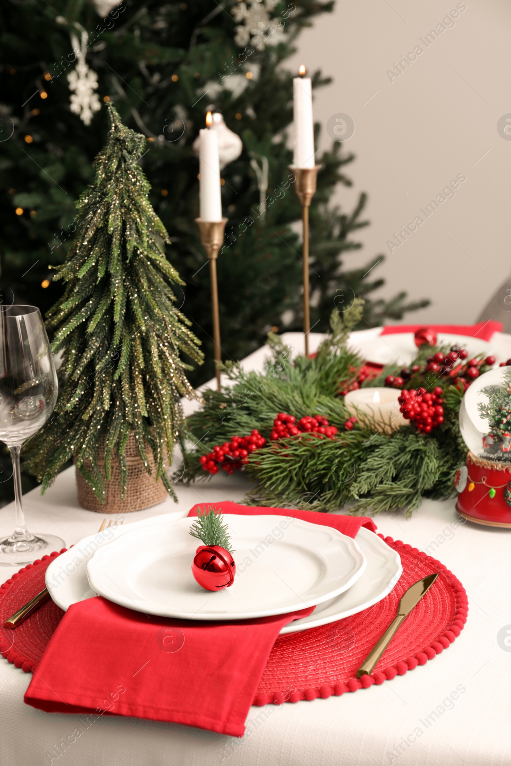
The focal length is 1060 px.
how long is the white dinner plate seen at 328,611 actually, not in the image 0.270 meters
How much is the width of the folded red napkin seen at 162,656? 0.146 meters
Estimate the real-world distance between the gold knife seen at 397,621 and the gold fork seen at 42,595. 0.276 meters
depth check: the gold knife seen at 397,621 vs the tall brass candlestick seen at 306,198, which is farther The tall brass candlestick
How far away does the white dinner plate seen at 328,611 sit from the point where this was shot? 0.782 meters
